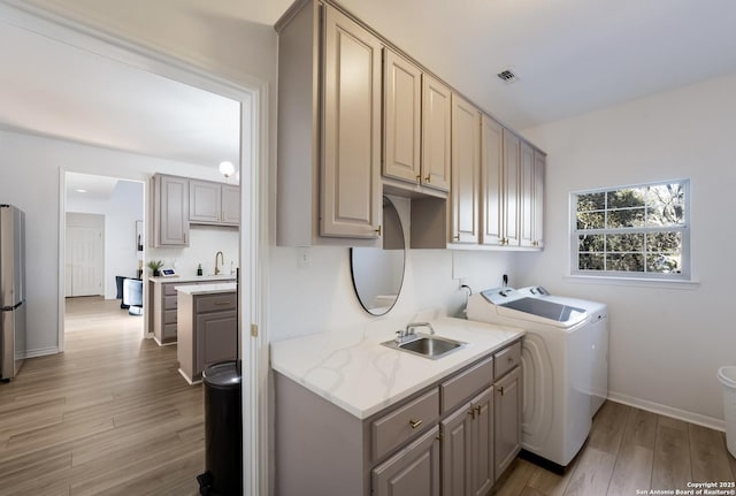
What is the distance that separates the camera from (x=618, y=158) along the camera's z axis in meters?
2.90

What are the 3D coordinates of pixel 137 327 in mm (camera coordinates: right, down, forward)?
(-3906, 1344, 5348)

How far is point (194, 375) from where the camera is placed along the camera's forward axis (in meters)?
3.12

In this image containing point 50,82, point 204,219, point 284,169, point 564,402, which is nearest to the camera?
point 284,169

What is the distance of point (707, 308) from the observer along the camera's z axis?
2484mm

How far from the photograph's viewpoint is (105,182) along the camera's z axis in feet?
20.0

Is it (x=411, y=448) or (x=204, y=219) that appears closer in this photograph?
(x=411, y=448)

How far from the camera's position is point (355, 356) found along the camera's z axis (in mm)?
1584

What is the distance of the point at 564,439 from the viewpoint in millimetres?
1963

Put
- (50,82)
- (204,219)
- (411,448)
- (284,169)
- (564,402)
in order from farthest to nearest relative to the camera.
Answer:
(204,219) > (50,82) > (564,402) > (284,169) > (411,448)

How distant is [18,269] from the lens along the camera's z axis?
3504mm

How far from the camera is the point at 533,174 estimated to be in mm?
3020

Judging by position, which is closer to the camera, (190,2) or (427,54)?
(190,2)

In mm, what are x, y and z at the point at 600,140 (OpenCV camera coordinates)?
(2203, -1012, 2986)

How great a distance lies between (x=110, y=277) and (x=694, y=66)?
1120 cm

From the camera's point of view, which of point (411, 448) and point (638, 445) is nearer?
point (411, 448)

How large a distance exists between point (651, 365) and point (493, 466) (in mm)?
1995

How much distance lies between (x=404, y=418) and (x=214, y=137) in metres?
3.85

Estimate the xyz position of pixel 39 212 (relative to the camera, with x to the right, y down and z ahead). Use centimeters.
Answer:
(-400, -43, 385)

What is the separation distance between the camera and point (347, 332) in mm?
1838

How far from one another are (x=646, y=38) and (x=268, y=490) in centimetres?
338

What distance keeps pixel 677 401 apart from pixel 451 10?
3.43 m

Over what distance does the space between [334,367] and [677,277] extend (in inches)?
122
